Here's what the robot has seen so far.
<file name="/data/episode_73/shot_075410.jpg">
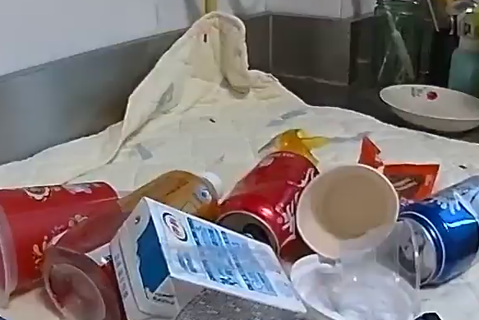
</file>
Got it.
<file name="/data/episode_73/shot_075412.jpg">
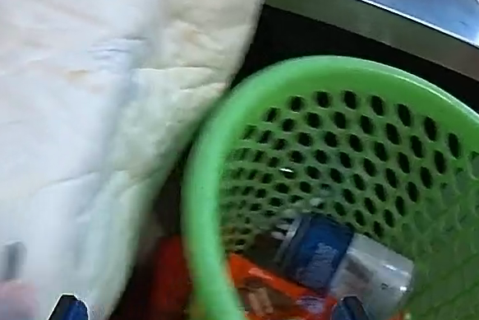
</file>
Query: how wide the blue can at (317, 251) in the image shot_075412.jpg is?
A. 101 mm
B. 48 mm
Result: B
